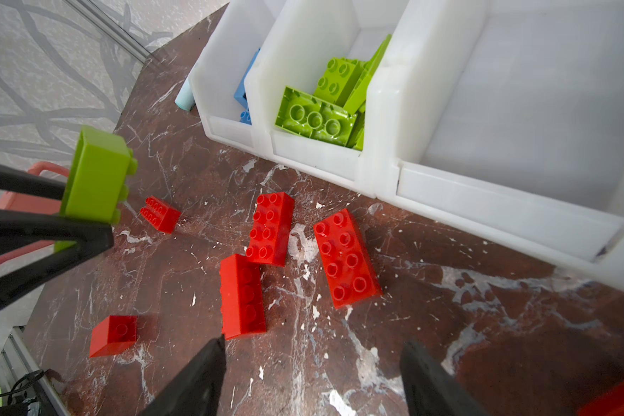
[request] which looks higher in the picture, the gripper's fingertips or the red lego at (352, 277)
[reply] The red lego at (352, 277) is higher in the picture.
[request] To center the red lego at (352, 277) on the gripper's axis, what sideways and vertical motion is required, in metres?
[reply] Move the gripper 0.032m to the right and 0.025m down.
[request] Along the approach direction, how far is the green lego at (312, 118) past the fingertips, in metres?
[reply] That'd be 0.152m.
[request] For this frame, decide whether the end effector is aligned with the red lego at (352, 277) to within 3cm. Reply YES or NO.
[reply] NO
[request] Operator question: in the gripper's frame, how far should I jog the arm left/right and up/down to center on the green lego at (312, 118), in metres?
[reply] You'd move 0.005m to the right and 0.064m up.
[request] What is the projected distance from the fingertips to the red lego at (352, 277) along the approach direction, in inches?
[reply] Still 2.7in.
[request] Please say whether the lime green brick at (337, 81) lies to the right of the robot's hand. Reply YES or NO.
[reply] YES
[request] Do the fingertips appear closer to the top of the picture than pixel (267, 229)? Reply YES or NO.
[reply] NO.
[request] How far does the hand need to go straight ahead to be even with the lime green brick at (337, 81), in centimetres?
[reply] 17.9cm from the fingertips.
